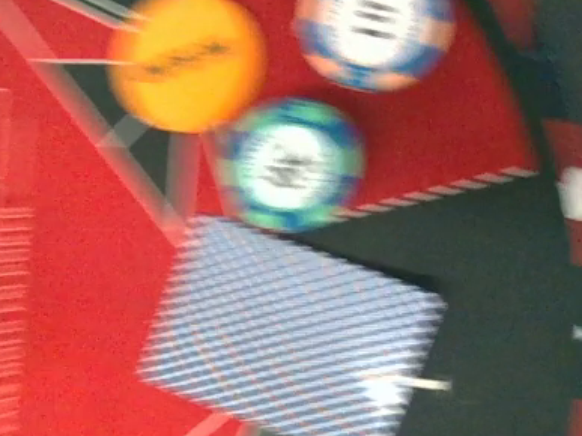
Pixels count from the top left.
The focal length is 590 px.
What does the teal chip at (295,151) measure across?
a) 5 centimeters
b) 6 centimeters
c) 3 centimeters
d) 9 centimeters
a
